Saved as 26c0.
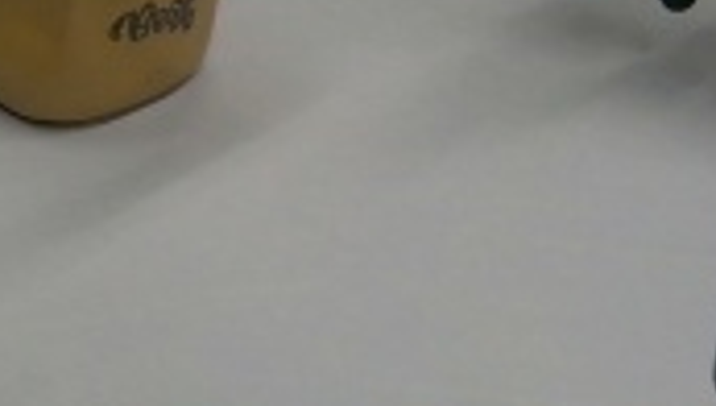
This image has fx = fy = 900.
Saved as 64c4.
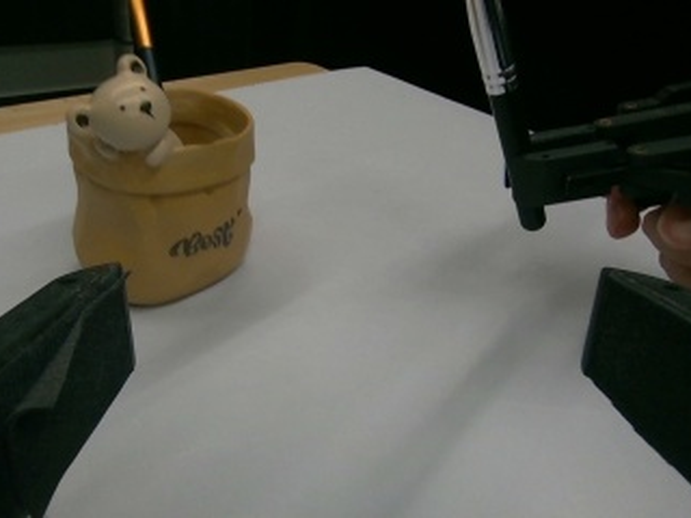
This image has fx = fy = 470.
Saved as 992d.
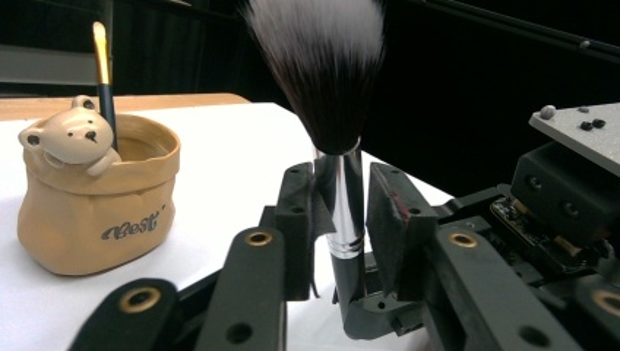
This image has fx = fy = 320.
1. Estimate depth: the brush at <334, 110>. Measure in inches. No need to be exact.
3
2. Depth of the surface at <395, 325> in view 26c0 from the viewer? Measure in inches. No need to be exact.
9
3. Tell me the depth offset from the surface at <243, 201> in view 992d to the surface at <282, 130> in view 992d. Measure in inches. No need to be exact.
8
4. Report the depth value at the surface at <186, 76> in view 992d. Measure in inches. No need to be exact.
87
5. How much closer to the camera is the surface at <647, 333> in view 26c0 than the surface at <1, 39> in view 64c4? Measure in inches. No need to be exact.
41
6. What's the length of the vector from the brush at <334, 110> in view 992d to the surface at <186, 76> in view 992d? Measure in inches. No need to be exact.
94
